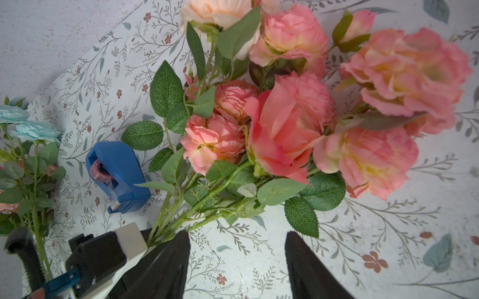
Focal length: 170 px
Does the bouquet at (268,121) lie farther from the camera than the blue tape dispenser, or closer to it?
(A) closer
(B) farther
Answer: (A)
Can you confirm whether the bouquet is to the right of the gripper?
(A) No
(B) Yes
Answer: (B)
Toward which side of the frame must the bouquet be moved to get to the blue tape dispenser? Choose left or right.
(A) right
(B) left
Answer: (B)
